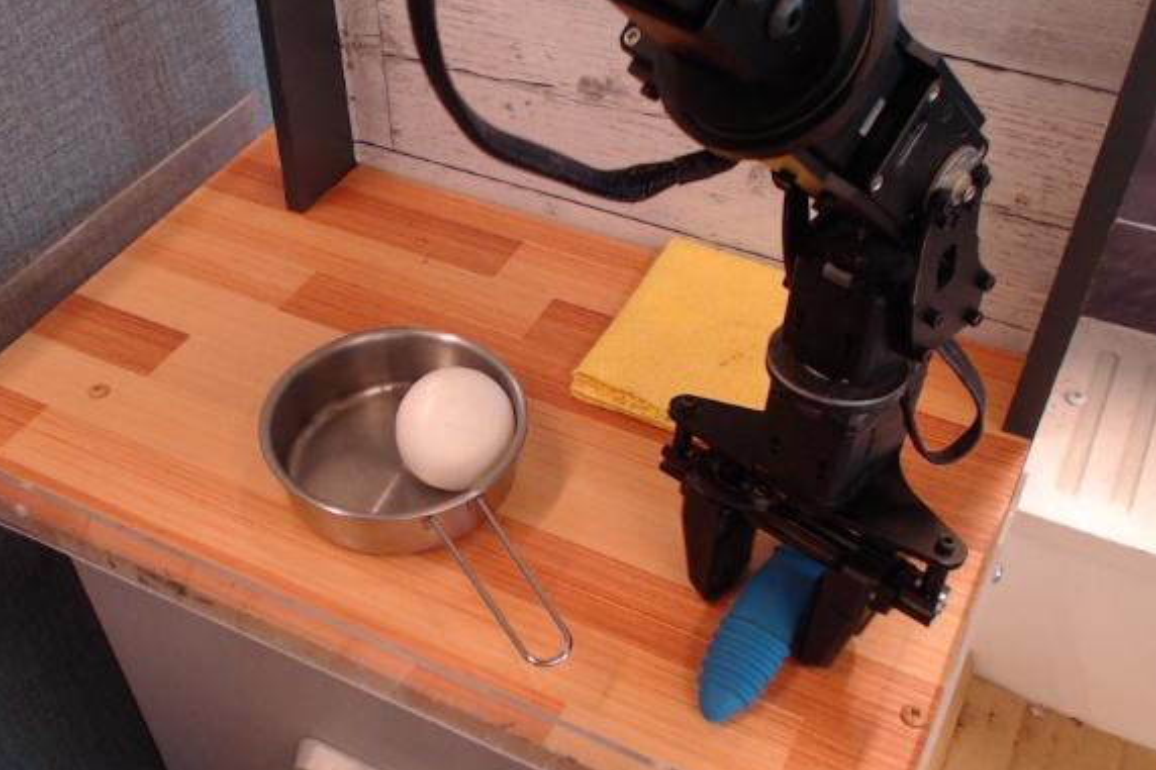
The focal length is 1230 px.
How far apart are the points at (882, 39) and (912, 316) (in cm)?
10.0
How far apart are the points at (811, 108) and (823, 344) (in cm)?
11.2
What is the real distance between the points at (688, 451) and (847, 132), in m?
0.164
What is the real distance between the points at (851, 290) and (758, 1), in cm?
12.3
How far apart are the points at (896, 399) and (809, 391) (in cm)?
2.5
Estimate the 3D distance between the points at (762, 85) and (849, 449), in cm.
15.0
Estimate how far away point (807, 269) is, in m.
0.328
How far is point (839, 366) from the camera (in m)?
0.335
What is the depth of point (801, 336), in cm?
34.0
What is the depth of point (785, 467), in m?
0.369
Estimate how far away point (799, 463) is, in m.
0.364
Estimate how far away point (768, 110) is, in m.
0.233
